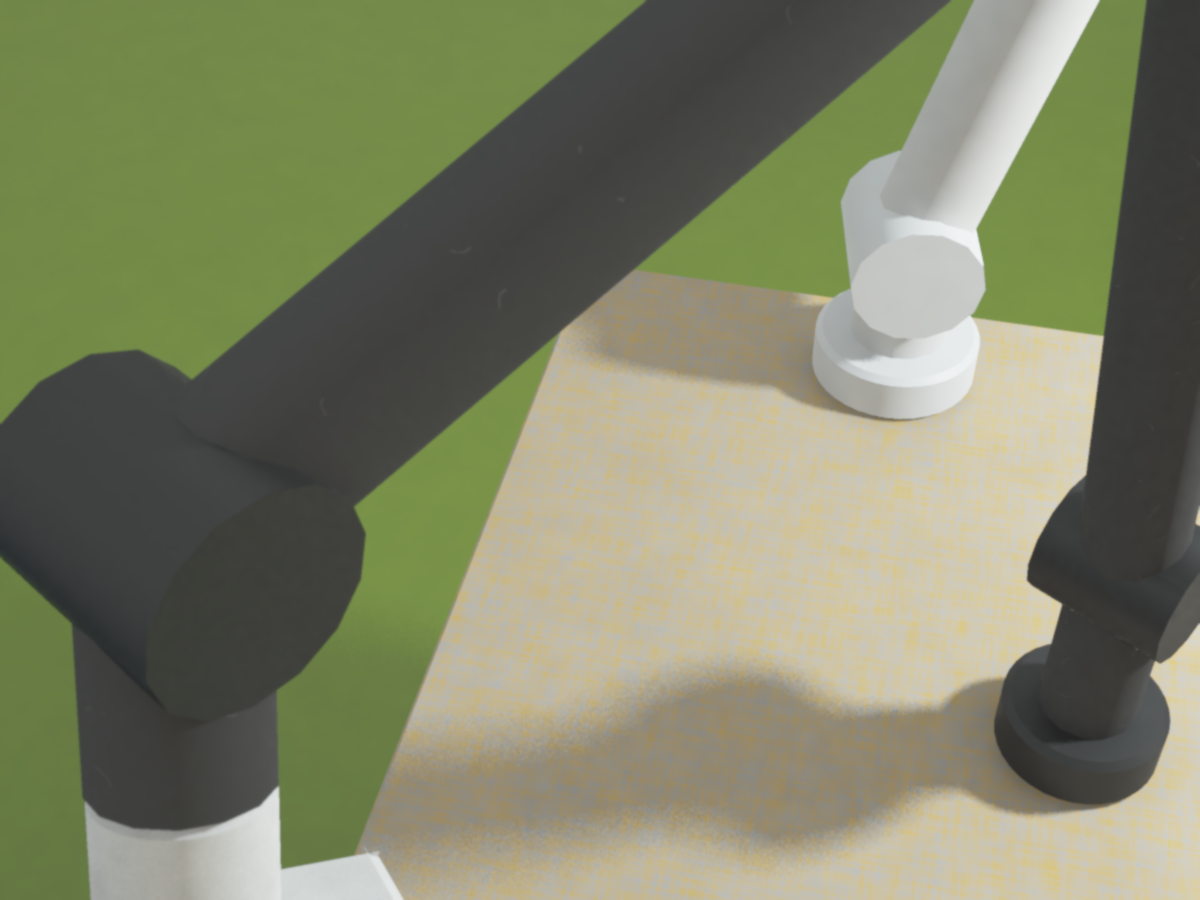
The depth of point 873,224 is 1.035 m.
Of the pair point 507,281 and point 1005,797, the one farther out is point 1005,797.
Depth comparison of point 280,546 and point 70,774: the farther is point 70,774.
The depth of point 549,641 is 0.968 m.
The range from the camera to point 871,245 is 1.024 m.
